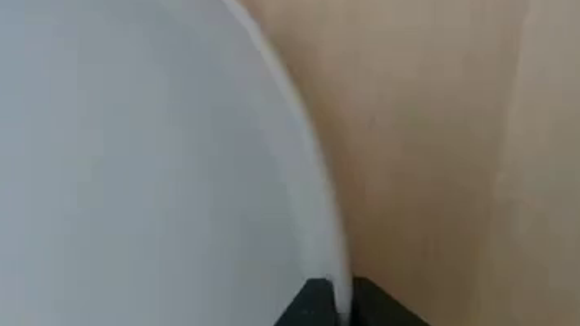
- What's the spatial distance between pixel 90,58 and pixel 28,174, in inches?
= 1.2
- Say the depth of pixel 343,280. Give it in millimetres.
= 97
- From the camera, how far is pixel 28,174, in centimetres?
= 12.1
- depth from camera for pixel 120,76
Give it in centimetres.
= 11.3
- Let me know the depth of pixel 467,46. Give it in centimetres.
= 8.5
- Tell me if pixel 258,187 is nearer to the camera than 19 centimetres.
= yes
